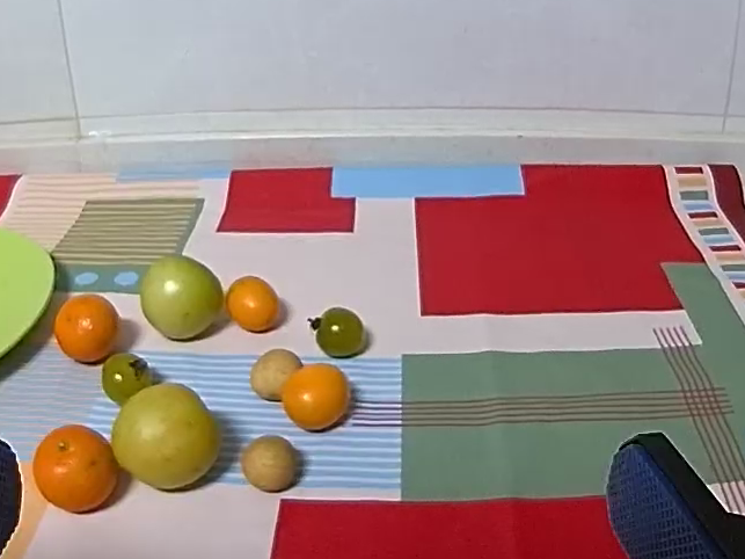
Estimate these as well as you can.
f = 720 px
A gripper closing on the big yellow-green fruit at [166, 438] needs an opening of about 4.9 centimeters.
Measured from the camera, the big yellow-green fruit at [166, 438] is 30.9 centimeters away.
